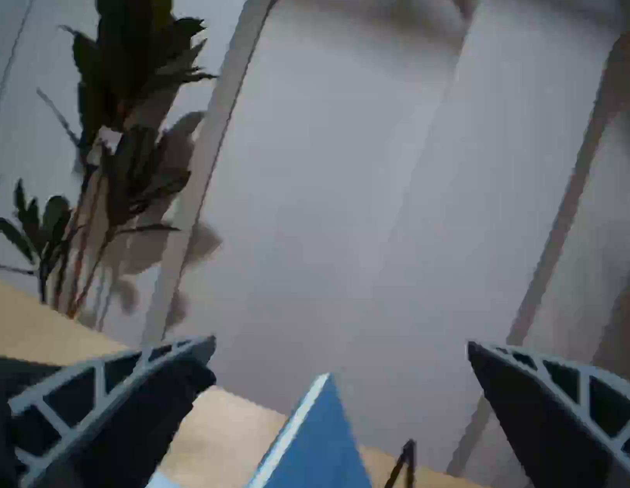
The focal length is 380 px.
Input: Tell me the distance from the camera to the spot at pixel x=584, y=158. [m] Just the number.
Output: 1.33
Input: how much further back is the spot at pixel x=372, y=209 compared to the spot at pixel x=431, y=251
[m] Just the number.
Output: 0.21
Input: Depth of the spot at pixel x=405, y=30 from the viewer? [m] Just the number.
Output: 1.39
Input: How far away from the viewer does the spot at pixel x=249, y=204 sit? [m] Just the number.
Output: 1.57
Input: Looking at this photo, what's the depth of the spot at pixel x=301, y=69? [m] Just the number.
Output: 1.48
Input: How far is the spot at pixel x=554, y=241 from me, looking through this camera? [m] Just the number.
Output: 1.38
